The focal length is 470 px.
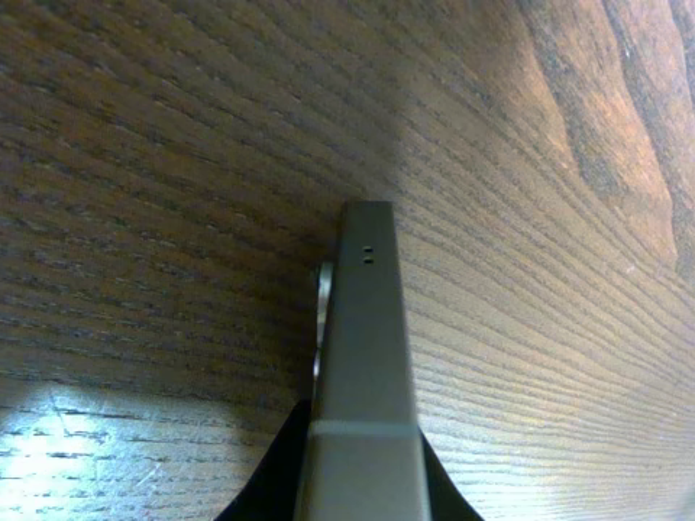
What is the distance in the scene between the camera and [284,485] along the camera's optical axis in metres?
0.062

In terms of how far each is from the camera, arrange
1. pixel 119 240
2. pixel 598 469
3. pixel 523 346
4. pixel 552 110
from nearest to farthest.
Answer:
pixel 119 240, pixel 552 110, pixel 523 346, pixel 598 469

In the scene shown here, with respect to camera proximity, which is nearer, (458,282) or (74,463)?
(74,463)

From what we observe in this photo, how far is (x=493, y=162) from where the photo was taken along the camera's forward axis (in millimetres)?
93

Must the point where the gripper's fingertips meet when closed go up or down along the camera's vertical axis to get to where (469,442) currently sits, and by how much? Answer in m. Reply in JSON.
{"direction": "down", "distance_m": 0.022}

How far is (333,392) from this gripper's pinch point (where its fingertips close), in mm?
39

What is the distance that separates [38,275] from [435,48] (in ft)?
0.218

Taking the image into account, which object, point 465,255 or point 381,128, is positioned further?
point 465,255

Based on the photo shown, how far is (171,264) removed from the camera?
0.070 m

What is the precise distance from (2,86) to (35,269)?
2.3 cm

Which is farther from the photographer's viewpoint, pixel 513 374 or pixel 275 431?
pixel 513 374

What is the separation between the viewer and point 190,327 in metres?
0.076

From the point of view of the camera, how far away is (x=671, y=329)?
0.188 meters

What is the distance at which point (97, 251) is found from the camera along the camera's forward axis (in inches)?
2.50

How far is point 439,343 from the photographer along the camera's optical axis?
113mm

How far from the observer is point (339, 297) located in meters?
0.070

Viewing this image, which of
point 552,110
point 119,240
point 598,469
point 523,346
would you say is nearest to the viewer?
point 119,240

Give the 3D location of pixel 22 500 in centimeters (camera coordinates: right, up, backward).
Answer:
(-5.2, -3.9, -7.5)

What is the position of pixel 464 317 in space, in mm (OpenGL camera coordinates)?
(28, -14, -113)

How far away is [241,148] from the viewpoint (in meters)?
0.067

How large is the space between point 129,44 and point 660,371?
0.237 metres

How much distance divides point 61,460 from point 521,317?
4.22 inches

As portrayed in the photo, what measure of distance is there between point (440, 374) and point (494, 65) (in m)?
0.073

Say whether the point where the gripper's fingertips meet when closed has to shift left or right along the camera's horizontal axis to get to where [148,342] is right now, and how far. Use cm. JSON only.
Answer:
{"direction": "left", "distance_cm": 3.1}

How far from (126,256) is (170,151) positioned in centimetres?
1.6

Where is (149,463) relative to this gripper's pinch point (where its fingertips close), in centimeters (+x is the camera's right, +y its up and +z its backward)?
(-3.6, -0.3, 1.0)

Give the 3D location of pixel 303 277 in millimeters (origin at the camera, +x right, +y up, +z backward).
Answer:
(-8, -3, -83)
